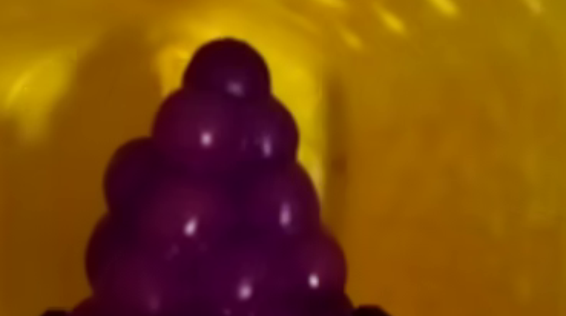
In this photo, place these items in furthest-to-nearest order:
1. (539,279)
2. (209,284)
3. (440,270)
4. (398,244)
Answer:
(398,244) → (440,270) → (539,279) → (209,284)

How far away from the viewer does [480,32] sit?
0.146 metres

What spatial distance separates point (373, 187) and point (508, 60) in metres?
0.083

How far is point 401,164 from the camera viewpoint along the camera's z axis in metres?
0.196

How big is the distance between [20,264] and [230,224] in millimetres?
129

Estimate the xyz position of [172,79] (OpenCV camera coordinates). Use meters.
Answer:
(-0.039, -0.029, 0.211)

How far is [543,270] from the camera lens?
0.439ft

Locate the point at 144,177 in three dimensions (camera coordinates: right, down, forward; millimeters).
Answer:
(-27, 4, 114)

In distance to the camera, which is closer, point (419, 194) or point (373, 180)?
point (419, 194)

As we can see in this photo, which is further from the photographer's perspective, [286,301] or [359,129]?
[359,129]

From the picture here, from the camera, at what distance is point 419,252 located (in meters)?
0.187

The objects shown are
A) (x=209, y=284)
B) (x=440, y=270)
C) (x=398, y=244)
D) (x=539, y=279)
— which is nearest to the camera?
(x=209, y=284)

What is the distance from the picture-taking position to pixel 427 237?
18.3cm

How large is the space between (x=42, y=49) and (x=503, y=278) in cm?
16.9

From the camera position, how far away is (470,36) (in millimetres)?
150

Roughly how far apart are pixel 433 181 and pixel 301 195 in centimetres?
7.4

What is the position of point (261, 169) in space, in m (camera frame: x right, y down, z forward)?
(-0.004, 0.002, 0.117)

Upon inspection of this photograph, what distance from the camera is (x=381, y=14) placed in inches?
7.02

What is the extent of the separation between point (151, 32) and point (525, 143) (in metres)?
0.135

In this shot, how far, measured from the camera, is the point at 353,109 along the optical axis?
21.6 cm

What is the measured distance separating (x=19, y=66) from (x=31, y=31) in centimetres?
1.7

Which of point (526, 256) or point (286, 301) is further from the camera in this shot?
point (526, 256)

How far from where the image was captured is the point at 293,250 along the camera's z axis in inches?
4.44
